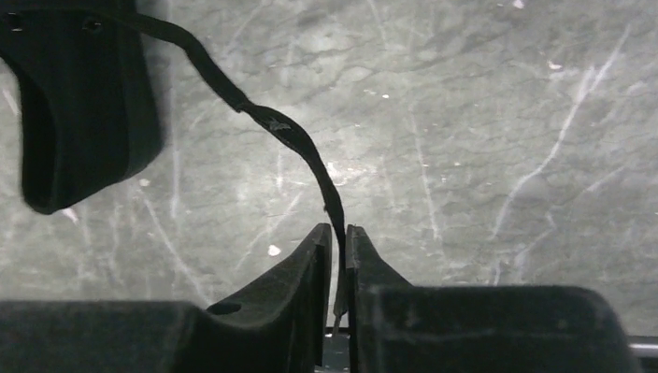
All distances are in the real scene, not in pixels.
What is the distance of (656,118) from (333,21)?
17.1 centimetres

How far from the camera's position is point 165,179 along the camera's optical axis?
0.968 ft

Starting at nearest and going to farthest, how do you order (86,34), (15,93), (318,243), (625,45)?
(318,243)
(625,45)
(86,34)
(15,93)

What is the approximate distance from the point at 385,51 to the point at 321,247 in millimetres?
128

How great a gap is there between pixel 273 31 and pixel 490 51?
0.117 m

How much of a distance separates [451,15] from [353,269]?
15.3 cm

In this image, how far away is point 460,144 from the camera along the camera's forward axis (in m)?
0.224

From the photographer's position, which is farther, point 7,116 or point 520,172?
point 7,116

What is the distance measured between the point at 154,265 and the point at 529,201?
0.940 feet

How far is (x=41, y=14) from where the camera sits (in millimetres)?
197

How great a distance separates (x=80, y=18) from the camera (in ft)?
0.668

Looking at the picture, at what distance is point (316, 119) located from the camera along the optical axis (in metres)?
0.242

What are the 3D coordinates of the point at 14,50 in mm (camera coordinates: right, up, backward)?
(-149, 65, -200)

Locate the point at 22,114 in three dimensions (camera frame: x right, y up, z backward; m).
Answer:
(-0.166, 0.039, -0.230)

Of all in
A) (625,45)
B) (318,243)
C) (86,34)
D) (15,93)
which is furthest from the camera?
(15,93)

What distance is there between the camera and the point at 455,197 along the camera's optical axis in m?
0.239

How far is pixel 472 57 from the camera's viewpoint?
20.2 centimetres

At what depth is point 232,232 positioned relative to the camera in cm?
30.0

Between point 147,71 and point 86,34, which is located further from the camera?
point 147,71

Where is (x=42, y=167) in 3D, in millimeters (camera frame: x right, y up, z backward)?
(-157, 10, -231)

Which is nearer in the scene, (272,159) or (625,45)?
(625,45)

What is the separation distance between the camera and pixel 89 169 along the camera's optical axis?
0.235 m

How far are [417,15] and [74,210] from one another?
11.89 inches
